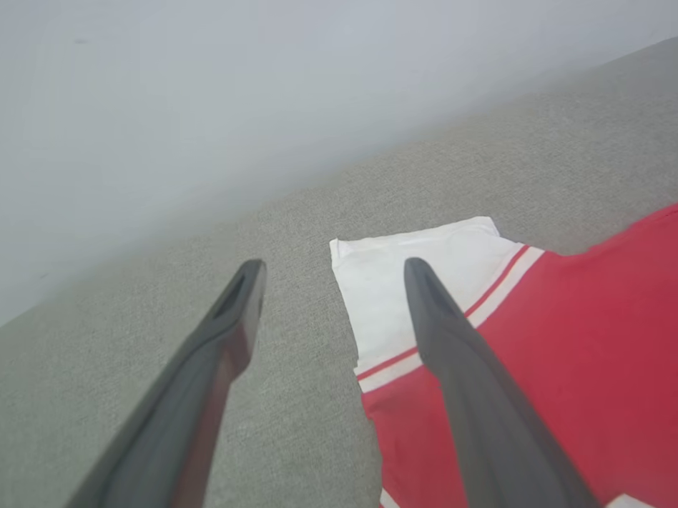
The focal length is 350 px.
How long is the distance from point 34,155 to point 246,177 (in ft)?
0.858

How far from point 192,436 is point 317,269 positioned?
0.241m

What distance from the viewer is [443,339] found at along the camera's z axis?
2.97 inches

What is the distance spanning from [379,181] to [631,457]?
0.292 metres

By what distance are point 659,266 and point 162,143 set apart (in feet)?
1.783

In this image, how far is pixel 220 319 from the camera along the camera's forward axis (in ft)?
0.286

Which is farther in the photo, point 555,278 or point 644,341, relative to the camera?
point 555,278

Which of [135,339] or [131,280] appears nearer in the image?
[135,339]

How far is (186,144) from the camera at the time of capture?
47.4cm

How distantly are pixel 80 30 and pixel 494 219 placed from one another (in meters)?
0.456

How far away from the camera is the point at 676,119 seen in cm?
34.1

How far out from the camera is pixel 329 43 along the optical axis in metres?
0.435

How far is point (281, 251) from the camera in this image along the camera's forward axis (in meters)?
0.330

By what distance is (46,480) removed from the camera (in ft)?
0.799

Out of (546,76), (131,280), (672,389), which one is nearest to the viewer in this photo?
(672,389)

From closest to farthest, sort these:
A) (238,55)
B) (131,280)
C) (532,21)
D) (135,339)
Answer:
(135,339)
(131,280)
(238,55)
(532,21)

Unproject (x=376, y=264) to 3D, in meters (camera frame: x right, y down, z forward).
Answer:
(0.032, 0.008, 0.294)

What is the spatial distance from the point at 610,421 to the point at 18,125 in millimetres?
620

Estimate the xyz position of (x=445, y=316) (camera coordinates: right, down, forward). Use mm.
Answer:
(24, 14, 80)

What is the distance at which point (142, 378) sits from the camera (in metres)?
0.276

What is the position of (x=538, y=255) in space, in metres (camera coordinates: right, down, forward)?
(0.159, 0.001, 0.271)

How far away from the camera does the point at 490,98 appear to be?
572 millimetres
